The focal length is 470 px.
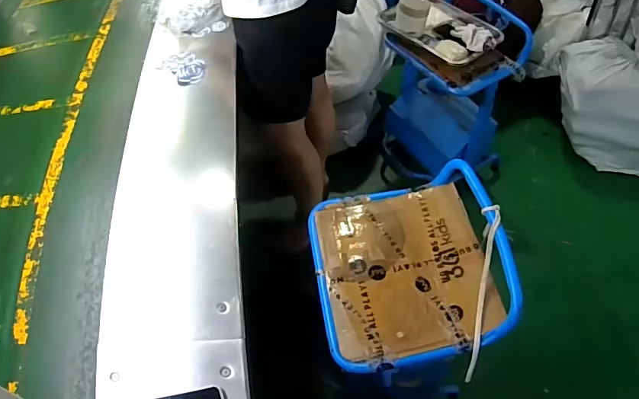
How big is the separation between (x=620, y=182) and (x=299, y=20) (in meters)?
1.661

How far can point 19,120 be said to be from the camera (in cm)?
98.2

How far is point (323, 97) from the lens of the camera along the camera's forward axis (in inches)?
54.42

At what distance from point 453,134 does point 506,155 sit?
48.5cm

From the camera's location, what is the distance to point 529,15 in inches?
68.35

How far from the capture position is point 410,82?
5.407 ft

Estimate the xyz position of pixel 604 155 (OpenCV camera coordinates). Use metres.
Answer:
(1.176, -0.157, 1.690)

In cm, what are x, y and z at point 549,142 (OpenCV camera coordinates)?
(99.5, -22.9, 186.1)

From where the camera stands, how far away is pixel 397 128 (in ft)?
5.646

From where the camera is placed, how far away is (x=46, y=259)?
76.6 centimetres

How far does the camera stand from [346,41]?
60.75 inches

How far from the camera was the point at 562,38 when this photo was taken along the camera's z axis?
168.8 centimetres

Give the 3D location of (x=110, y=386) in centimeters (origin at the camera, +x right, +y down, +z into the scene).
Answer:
(-31.4, 28.7, 61.8)

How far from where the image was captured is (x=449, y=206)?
3.132 ft

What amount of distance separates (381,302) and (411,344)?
9.7 cm
